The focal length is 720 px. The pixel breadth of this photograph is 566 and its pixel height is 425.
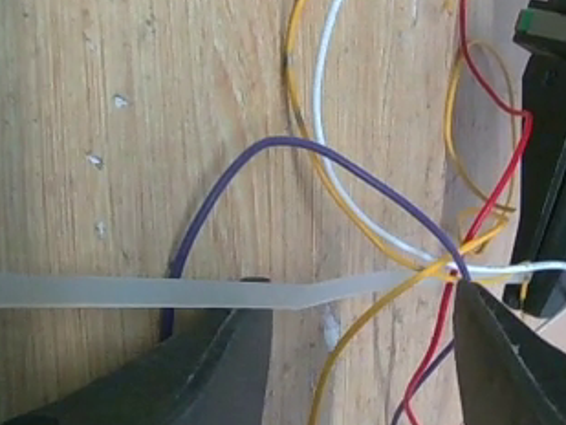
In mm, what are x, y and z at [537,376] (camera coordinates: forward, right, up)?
(90, 33, -21)

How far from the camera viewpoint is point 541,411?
0.079 m

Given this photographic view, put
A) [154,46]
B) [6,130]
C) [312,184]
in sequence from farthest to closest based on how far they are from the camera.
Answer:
[312,184] → [154,46] → [6,130]

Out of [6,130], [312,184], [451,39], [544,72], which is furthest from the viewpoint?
[451,39]

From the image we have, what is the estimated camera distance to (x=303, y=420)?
0.184m

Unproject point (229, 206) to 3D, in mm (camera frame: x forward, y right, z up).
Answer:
(153, -11, 1)

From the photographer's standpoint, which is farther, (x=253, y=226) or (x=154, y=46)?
(x=253, y=226)

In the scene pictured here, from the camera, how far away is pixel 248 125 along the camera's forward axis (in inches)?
6.16

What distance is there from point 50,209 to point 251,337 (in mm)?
38

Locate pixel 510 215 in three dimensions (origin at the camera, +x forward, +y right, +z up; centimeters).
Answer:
(32.6, 10.6, -0.1)

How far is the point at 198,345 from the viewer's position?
106 millimetres

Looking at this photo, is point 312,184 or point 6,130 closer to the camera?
point 6,130

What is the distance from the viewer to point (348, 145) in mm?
195

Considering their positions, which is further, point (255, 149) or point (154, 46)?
point (255, 149)

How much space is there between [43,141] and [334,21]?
0.093 m

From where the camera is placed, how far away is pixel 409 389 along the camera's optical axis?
0.237 meters

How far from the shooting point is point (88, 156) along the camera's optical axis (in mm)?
121

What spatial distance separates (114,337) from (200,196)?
0.106 ft

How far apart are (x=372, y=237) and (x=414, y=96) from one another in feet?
0.178

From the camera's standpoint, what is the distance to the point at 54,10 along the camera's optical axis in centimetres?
11.3

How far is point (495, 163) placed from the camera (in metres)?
0.311

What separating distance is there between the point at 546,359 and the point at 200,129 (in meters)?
0.080

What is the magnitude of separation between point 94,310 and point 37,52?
0.138 ft
